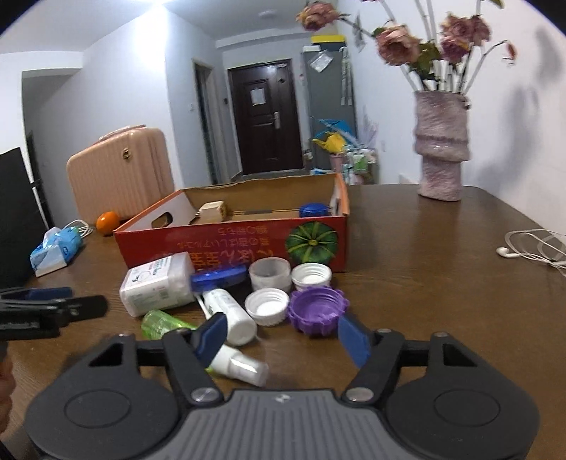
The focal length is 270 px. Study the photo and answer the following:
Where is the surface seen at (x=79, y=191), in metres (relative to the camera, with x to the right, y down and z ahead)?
(-0.593, -0.179, 0.577)

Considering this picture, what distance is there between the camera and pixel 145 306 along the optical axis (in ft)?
0.846

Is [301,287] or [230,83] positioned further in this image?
[230,83]

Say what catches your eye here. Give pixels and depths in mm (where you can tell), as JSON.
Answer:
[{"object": "purple cap", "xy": [317, 311], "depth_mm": 235}, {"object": "small white bottle", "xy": [230, 313]}, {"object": "black bag", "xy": [18, 212]}, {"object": "green spray bottle", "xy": [166, 324]}]

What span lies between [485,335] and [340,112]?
301.2 cm

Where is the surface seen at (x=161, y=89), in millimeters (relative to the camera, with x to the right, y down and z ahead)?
(-1332, -1777, 2221)

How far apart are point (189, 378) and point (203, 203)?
0.506 metres

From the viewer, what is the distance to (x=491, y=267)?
0.267 metres

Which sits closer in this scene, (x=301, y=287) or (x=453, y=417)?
(x=453, y=417)

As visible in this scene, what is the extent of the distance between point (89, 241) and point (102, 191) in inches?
5.49

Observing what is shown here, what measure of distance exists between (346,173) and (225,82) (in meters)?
3.404

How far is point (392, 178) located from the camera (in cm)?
158.8

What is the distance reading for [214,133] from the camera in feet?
12.129

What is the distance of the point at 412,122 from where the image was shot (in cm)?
109.7

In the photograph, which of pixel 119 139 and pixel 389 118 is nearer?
pixel 119 139

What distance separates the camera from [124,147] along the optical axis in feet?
1.714

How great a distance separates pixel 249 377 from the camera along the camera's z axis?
0.172 m

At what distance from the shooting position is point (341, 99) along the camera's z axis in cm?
257.1
